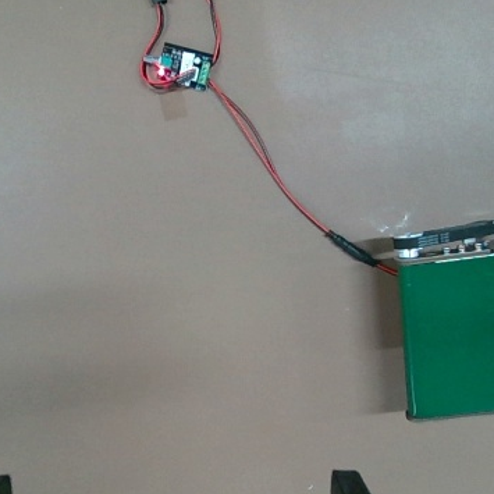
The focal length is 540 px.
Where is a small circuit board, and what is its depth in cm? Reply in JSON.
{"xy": [187, 63], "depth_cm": 51.7}
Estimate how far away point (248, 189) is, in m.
0.546
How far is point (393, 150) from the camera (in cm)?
53.5
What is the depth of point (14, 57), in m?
0.531
